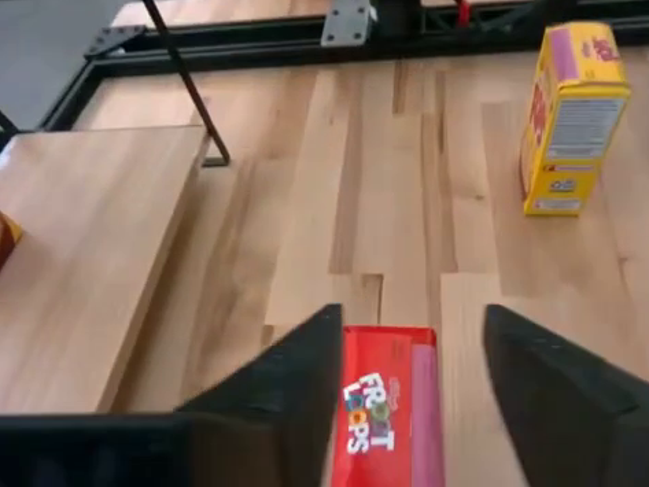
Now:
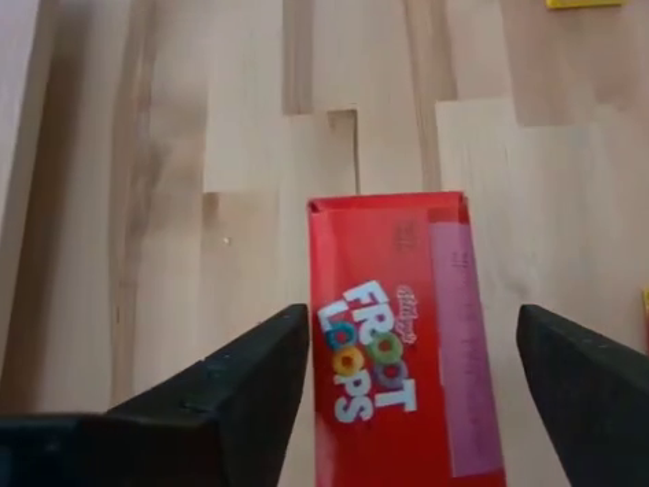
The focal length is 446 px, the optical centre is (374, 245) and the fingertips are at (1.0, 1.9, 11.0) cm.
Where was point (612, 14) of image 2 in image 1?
[572, 222]
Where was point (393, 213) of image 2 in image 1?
[392, 336]
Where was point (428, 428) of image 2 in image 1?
[400, 461]
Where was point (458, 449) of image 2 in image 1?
[416, 476]
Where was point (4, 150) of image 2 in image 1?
[139, 285]
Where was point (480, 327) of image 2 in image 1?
[437, 405]
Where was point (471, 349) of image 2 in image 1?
[431, 421]
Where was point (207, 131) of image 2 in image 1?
[273, 280]
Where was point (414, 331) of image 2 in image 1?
[397, 403]
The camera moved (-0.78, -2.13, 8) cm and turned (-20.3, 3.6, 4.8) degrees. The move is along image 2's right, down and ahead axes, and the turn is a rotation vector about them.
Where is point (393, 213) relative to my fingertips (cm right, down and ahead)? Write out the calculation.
Same point in image 1: (392, 336)
Lens distortion: small
Without the rotation = (392, 336) rotated by (20.3, -3.6, -4.8) degrees = (365, 176)
Parallax in y = 176 - 213 = -37 px
Pixels from centre = 176 - 245 = -69 px
Depth = (focal length * move down - pixels from centre * move ahead) / parallax = (446 * (-2.13) - (-69) * 8) / (-37) = (-949.98 - (-552)) / (-37) = -397.98 / (-37) = 10.8 cm
Right of the camera = (x - centre x) * depth / focal length = (393 - 374) * 10.8 / 446 = 0.5 cm
Down from the camera = (y - centre y) * depth / focal length = (213 - 245) * 10.8 / 446 = -0.8 cm
From the fingertips = (right, down, depth) - fingertips = (0.5, -0.8, 10.8) - (1.0, 1.9, 11.0) = (-0.5, -2.7, -0.2) cm
Between the fingers? no
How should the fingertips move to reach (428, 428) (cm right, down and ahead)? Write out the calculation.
Same point in image 1: (400, 461)
Lens distortion: small
Without the rotation = (400, 461) rotated by (20.3, -3.6, -4.8) degrees = (381, 287)
Parallax in y = 287 - 428 = -141 px
Pixels from centre = 287 - 245 = 42 px
Depth = (focal length * move down - pixels from centre * move ahead) / parallax = (446 * (-2.13) - 42 * 8) / (-141) = (-949.98 - 336) / (-141) = -1285.98 / (-141) = 9.1 cm
Right of the camera = (x - centre x) * depth / focal length = (428 - 374) * 9.1 / 446 = 1.1 cm
Down from the camera = (y - centre y) * depth / focal length = (428 - 245) * 9.1 / 446 = 3.7 cm
From the fingertips = (right, down, depth) - fingertips = (1.1, 3.7, 9.1) - (1.0, 1.9, 11.0) = (0.1, 1.8, -1.9) cm
Between the fingers? maybe
